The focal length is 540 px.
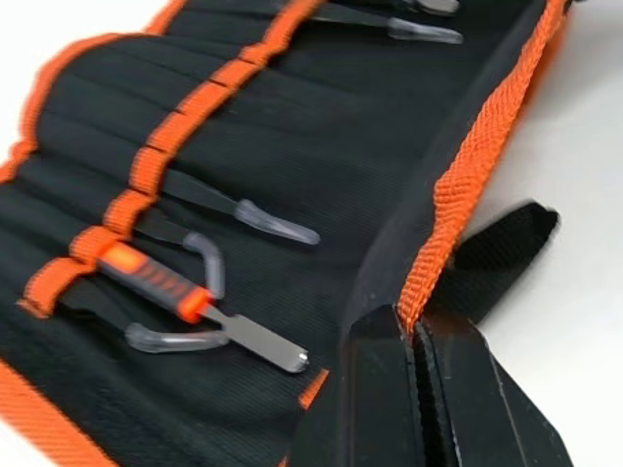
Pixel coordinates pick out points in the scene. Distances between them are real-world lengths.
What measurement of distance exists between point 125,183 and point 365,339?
0.395ft

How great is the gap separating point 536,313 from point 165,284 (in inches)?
3.67

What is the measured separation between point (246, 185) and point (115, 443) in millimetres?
77

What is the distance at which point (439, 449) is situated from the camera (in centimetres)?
6.0

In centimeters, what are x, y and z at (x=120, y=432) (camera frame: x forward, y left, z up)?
(12.5, 4.4, -4.6)

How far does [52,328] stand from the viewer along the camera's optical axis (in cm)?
14.9

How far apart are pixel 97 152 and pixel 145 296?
0.059 m

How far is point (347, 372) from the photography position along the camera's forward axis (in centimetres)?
6.8

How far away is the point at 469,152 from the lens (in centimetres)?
12.8

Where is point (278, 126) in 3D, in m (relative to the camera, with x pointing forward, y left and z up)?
(0.173, 0.010, 0.033)

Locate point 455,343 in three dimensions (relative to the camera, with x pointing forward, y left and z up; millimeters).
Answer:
(72, -20, -15)

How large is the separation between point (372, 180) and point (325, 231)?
0.065 feet

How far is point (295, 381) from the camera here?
123 mm

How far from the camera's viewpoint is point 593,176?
0.453ft

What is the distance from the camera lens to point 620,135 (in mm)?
144

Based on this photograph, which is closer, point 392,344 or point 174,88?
point 392,344

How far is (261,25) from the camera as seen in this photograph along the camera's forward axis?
0.690 ft

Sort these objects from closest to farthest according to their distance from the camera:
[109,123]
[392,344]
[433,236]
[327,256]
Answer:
[392,344] < [433,236] < [327,256] < [109,123]

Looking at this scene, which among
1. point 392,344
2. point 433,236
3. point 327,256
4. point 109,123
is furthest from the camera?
point 109,123

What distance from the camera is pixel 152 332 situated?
0.139 meters

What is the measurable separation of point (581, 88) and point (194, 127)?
0.121m

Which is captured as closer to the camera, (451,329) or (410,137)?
(451,329)
